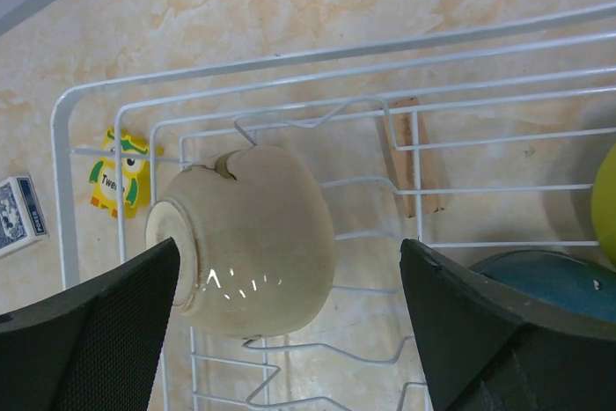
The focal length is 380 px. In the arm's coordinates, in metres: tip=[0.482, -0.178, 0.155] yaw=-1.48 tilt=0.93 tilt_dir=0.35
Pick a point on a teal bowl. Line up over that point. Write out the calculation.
Teal bowl: at (569, 282)
Spot straight below the gripper: (349, 229)
Gap right in the picture ≈ 0.118 m
Gap up in the picture ≈ -0.020 m
Picture right, in the arm's axes = (cos(yaw), sin(yaw)) = (cos(-1.48), sin(-1.48)) = (0.091, -0.996)
Picture up, in the arm's axes = (-sin(yaw), cos(yaw)) = (0.996, 0.091)
Move = gap right · picture right + gap up · picture up = 0.118 · (0.091, -0.996) + (-0.020) · (0.996, 0.091) = (-0.009, -0.119) m
Target = tip + move = (0.482, -0.178) + (-0.009, -0.119) = (0.473, -0.297) m
Length of the move = √((-0.009)² + (-0.119)²) = 0.119 m
Lined up already (within 0.02 m)? 0.119 ≥ 0.02, so no
